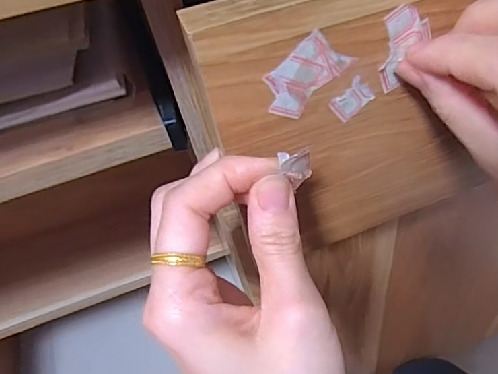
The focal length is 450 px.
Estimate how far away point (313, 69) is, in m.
0.17
